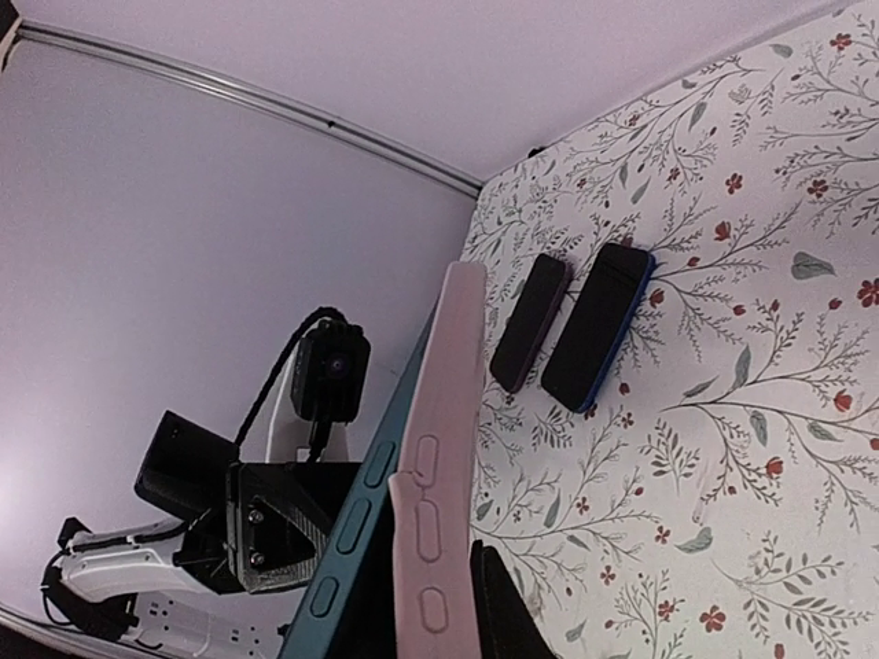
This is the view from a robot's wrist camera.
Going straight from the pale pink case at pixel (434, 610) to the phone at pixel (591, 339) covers 349 mm.
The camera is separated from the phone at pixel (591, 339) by 383 mm.
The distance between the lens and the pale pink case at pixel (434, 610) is 59 mm.
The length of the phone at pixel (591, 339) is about 143 mm.
